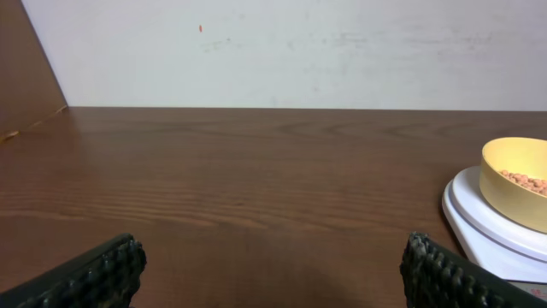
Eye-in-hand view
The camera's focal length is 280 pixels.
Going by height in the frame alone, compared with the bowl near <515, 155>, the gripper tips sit lower.
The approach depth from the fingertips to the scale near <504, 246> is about 13 cm.
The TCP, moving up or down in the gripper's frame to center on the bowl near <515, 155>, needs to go 7 cm down.
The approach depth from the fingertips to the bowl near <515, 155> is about 21 cm.
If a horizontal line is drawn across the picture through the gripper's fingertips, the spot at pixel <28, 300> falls below it.
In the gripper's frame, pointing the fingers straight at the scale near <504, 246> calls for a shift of 22 cm right and 12 cm down.
